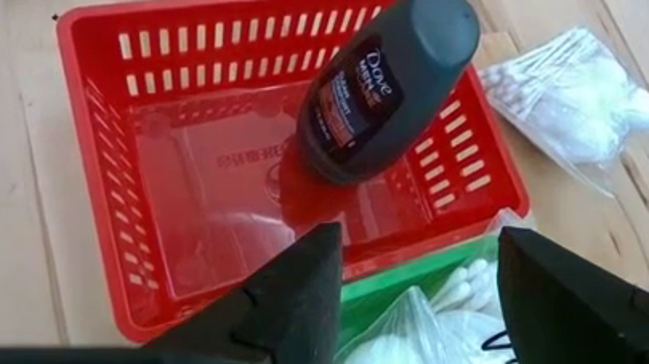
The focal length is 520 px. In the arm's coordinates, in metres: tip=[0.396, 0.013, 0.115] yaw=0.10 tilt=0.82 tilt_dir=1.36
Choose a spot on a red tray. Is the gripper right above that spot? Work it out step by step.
Red tray: pixel (100, 151)
Spot straight below the gripper: (300, 310)
Offset right in the image ~ -0.078 m
Offset up in the image ~ 0.040 m
Image right, in the arm's axes = (cos(yaw), sin(yaw)) = (cos(0.10), sin(0.10)) = (0.995, 0.100)
Image up, in the arm's axes = (-sin(yaw), cos(yaw)) = (-0.100, 0.995)
Move = offset right * image right + offset up * image up = -0.078 * (0.995, 0.100) + 0.040 * (-0.100, 0.995) = (-0.082, 0.032) m
Target = tip + move = (0.396, 0.013) + (-0.082, 0.032) = (0.314, 0.045) m
Length of the move = sqrt((-0.082)**2 + 0.032**2) = 0.088 m
Lined up (within 0.02 m)? 0.088 >= 0.02, so no
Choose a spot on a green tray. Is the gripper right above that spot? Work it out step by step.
Green tray: pixel (403, 288)
Spot straight below the gripper: (300, 310)
Offset right in the image ~ 0.025 m
Offset up in the image ~ 0.003 m
Image right, in the arm's axes = (cos(yaw), sin(yaw)) = (cos(0.10), sin(0.10)) = (0.995, 0.100)
Image up, in the arm's axes = (-sin(yaw), cos(yaw)) = (-0.100, 0.995)
Move = offset right * image right + offset up * image up = 0.025 * (0.995, 0.100) + 0.003 * (-0.100, 0.995) = (0.025, 0.005) m
Target = tip + move = (0.396, 0.013) + (0.025, 0.005) = (0.421, 0.018) m
Length of the move = sqrt(0.025**2 + 0.005**2) = 0.025 m
Lined up (within 0.02 m)? 0.025 >= 0.02, so no
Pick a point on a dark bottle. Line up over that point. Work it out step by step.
Dark bottle: pixel (380, 87)
Spot straight below the gripper: (300, 310)
Offset right in the image ~ 0.005 m
Offset up in the image ~ 0.061 m
Image right, in the arm's axes = (cos(yaw), sin(yaw)) = (cos(0.10), sin(0.10)) = (0.995, 0.100)
Image up, in the arm's axes = (-sin(yaw), cos(yaw)) = (-0.100, 0.995)
Move = offset right * image right + offset up * image up = 0.005 * (0.995, 0.100) + 0.061 * (-0.100, 0.995) = (-0.001, 0.061) m
Target = tip + move = (0.396, 0.013) + (-0.001, 0.061) = (0.395, 0.074) m
Length of the move = sqrt((-0.001)**2 + 0.061**2) = 0.061 m
Lined up to begin with (within 0.02 m)? 0.061 >= 0.02, so no
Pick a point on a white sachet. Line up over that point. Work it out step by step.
White sachet: pixel (577, 103)
Spot straight below the gripper: (300, 310)
Offset right in the image ~ 0.133 m
Offset up in the image ~ 0.107 m
Image right, in the arm's axes = (cos(yaw), sin(yaw)) = (cos(0.10), sin(0.10)) = (0.995, 0.100)
Image up, in the arm's axes = (-sin(yaw), cos(yaw)) = (-0.100, 0.995)
Move = offset right * image right + offset up * image up = 0.133 * (0.995, 0.100) + 0.107 * (-0.100, 0.995) = (0.122, 0.120) m
Target = tip + move = (0.396, 0.013) + (0.122, 0.120) = (0.518, 0.133) m
Length of the move = sqrt(0.122**2 + 0.120**2) = 0.171 m
Lined up to begin with (within 0.02 m)? 0.171 >= 0.02, so no
